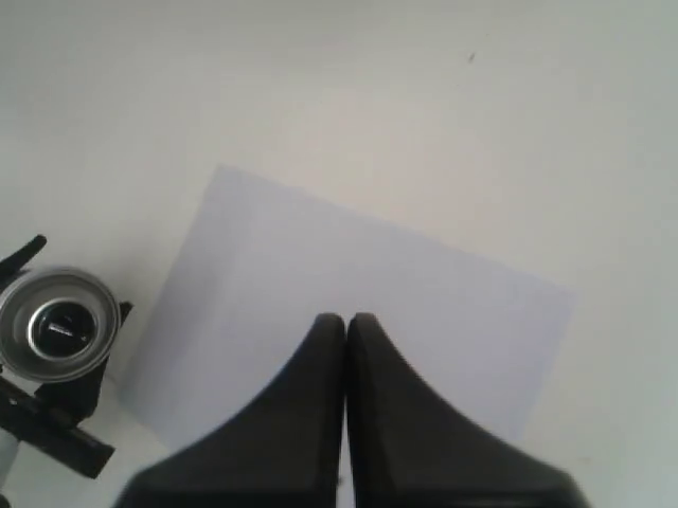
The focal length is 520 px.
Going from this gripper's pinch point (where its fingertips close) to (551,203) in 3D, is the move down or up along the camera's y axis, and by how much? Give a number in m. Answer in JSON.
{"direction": "up", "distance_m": 0.051}

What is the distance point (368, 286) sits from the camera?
348 millimetres

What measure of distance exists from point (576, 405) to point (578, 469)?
30mm

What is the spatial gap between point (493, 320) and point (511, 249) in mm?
42

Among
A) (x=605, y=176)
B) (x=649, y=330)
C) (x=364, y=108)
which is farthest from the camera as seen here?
(x=364, y=108)

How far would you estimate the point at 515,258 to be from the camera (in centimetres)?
30.2

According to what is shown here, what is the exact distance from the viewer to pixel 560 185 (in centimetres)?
29.7

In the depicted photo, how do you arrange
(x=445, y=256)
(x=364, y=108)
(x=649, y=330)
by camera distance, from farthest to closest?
(x=364, y=108) → (x=445, y=256) → (x=649, y=330)

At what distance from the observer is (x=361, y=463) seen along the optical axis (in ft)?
0.24

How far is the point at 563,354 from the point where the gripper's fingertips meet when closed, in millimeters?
200

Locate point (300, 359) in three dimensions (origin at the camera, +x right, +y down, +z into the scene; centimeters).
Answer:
(-0.7, 2.2, 9.3)

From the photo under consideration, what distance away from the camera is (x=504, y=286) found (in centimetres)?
30.2

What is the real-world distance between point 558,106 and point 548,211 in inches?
2.49

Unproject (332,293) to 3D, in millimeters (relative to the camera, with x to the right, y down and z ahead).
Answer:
(-4, 42, 361)

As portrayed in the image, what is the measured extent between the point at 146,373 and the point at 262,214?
165 millimetres

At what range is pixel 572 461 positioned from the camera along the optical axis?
0.27 metres

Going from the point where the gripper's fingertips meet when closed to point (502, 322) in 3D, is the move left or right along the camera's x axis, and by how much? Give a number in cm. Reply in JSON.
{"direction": "right", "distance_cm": 9.2}

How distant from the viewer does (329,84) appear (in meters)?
0.41

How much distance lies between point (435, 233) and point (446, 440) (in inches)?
10.67

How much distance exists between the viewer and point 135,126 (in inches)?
20.99

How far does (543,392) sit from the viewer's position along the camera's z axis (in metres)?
0.28

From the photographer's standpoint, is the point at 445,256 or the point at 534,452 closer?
the point at 534,452

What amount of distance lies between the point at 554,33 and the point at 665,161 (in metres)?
0.10

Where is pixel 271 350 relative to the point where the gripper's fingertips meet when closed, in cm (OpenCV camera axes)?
(-4.9, 5.1, 25.6)

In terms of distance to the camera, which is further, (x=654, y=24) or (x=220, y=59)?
(x=220, y=59)

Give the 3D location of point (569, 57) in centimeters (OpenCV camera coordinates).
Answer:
(13.6, -10.4, 31.0)

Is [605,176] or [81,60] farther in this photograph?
[81,60]
